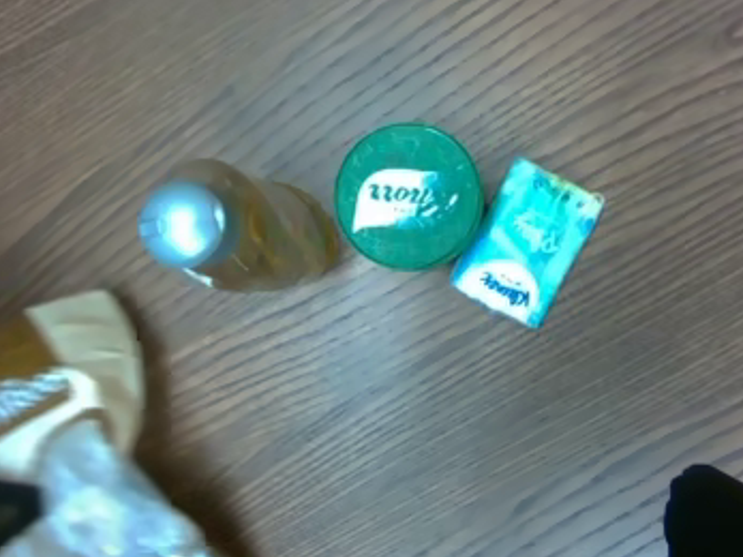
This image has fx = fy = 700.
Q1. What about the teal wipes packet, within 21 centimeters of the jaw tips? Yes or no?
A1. No

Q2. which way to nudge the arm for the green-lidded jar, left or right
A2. Right

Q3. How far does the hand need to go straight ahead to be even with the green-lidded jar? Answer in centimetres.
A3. Approx. 21.0 centimeters

